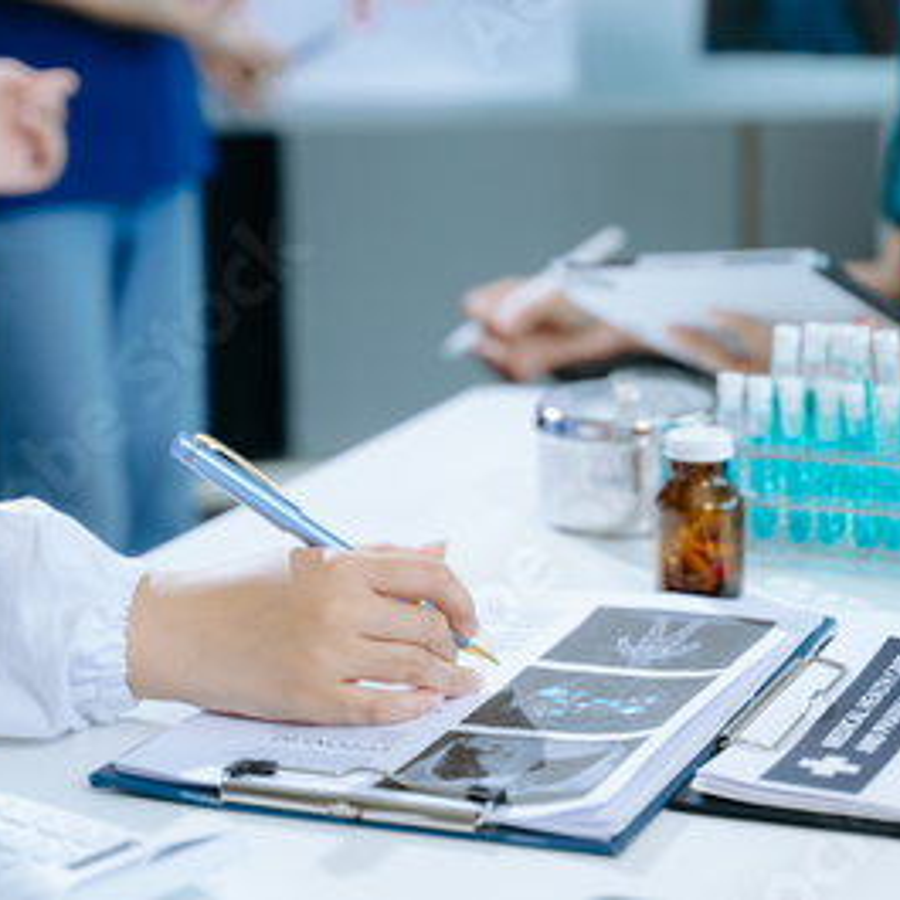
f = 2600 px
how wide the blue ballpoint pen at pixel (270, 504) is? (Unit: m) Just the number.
0.012
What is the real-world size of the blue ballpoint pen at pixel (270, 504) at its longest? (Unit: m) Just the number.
0.147
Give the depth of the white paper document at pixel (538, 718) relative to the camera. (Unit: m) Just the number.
0.934
